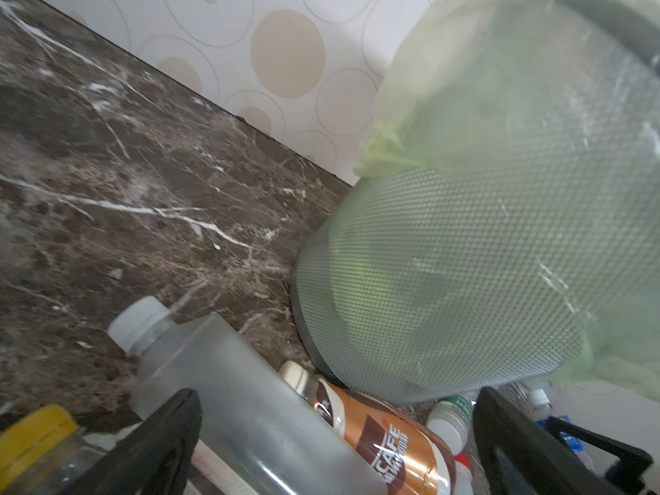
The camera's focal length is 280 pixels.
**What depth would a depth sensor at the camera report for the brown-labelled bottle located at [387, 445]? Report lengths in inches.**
8.5 inches

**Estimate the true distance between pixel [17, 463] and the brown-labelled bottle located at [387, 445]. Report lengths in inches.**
8.2 inches

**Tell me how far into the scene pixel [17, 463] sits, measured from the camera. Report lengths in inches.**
4.5 inches

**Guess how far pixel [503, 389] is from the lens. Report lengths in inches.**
19.6 inches

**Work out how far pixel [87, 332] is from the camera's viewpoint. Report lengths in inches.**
7.1 inches

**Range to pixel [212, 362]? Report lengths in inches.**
6.5 inches

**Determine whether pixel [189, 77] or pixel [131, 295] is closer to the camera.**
Pixel [131, 295]

